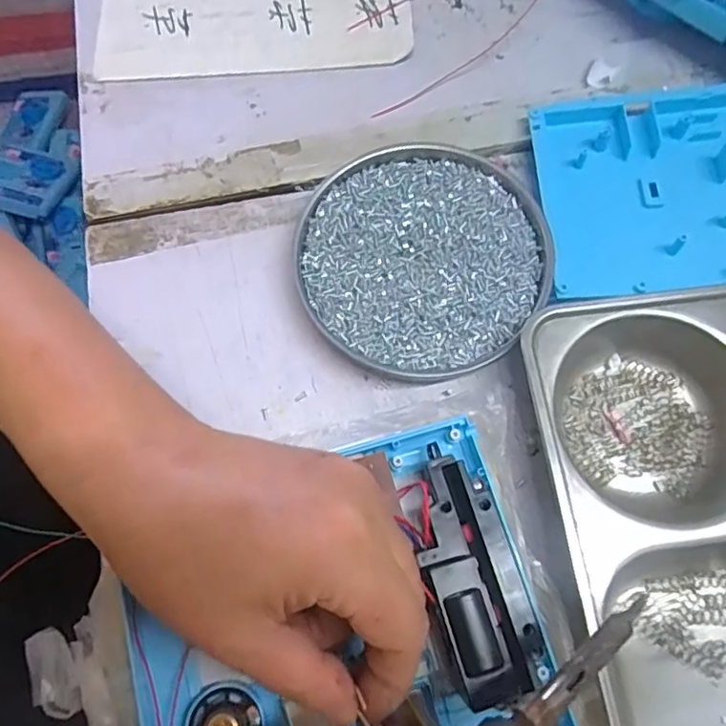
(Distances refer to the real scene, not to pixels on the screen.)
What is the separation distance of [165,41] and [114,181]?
0.371 feet

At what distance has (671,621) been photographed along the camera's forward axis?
0.27 m

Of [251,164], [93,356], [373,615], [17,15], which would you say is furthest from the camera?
[17,15]

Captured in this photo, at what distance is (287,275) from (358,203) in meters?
0.06

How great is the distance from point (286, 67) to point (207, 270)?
15.1cm

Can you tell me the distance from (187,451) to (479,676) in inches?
5.10

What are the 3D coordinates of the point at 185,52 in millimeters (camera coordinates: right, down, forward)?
(-118, -207, 388)

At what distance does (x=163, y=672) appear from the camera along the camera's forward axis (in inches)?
9.44

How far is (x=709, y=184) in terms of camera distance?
331 mm

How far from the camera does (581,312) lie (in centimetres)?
28.5

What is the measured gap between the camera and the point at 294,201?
35.5 cm

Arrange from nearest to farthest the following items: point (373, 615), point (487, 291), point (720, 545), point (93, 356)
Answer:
point (373, 615), point (93, 356), point (720, 545), point (487, 291)

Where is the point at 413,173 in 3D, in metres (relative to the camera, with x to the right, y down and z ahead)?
(0.029, -0.110, 0.339)

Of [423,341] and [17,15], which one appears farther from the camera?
[17,15]

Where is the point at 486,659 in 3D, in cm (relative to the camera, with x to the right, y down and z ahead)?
(4.4, 10.6, 21.0)

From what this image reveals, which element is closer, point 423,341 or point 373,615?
point 373,615

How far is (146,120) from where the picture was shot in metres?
0.37

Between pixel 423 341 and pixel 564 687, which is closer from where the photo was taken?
pixel 564 687

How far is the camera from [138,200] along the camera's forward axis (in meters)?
0.35

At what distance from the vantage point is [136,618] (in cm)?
24.8

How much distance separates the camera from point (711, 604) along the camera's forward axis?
0.27m

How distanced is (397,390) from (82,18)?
1.111 feet

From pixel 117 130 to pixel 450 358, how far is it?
0.837ft
